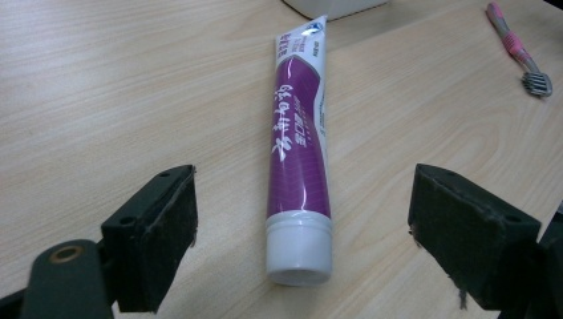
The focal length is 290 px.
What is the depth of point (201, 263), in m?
0.125
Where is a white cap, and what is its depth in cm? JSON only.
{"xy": [298, 229], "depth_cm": 11.7}
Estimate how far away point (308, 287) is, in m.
0.129
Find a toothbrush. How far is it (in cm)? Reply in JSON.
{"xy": [537, 81], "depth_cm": 27.8}
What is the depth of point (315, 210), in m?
0.121
